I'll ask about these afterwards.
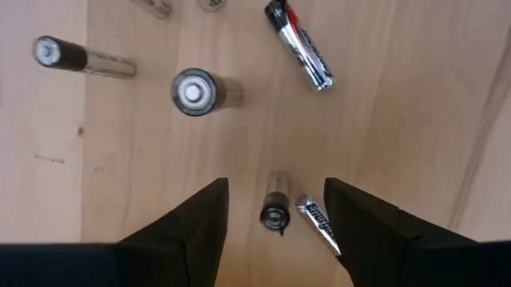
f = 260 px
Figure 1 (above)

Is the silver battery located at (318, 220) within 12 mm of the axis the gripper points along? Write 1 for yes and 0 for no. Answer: 0
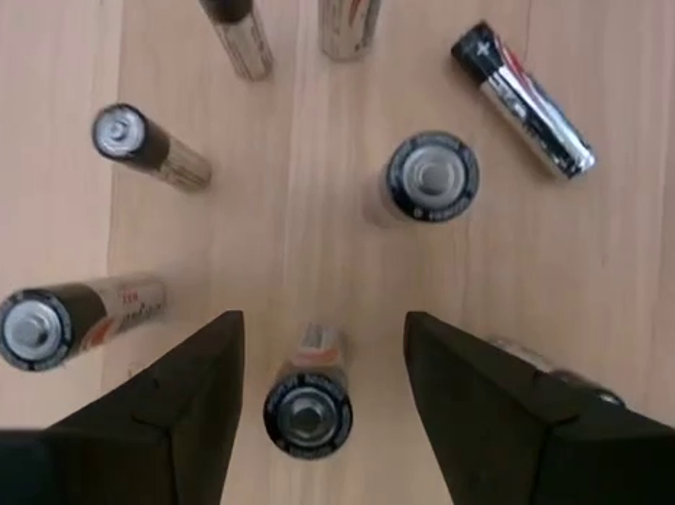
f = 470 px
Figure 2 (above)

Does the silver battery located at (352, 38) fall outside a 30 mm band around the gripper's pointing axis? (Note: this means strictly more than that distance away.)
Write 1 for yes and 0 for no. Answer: 1
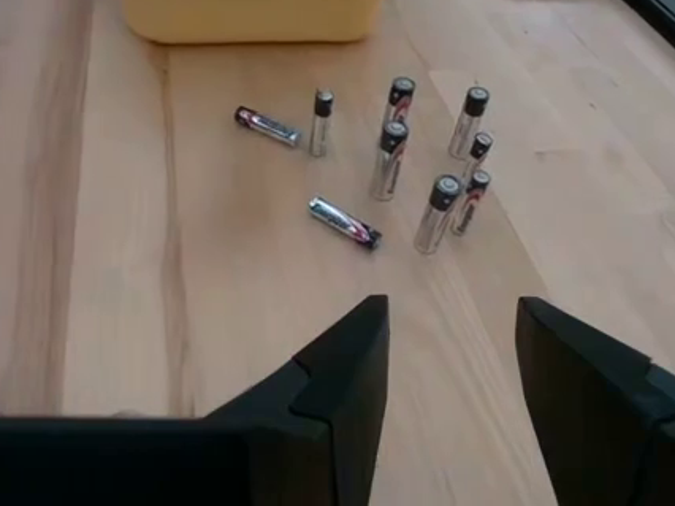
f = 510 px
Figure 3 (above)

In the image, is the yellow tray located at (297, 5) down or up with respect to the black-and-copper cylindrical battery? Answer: up
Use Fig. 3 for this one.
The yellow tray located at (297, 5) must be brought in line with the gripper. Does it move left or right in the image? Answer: right
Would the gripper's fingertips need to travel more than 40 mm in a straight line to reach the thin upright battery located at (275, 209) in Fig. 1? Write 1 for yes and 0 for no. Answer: 0
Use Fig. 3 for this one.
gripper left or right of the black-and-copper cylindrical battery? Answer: right
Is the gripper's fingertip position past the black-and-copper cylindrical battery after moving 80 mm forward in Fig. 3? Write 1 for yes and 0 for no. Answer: 0
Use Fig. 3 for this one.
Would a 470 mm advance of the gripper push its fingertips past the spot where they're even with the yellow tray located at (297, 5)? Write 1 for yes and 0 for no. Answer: 1
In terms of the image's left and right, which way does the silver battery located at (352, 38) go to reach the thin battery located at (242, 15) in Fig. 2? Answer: left
